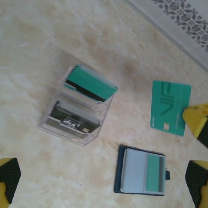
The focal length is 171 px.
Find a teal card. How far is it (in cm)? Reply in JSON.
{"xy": [171, 108], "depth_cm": 25.2}
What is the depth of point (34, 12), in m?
0.364
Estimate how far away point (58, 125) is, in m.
0.315
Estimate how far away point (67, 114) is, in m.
0.303
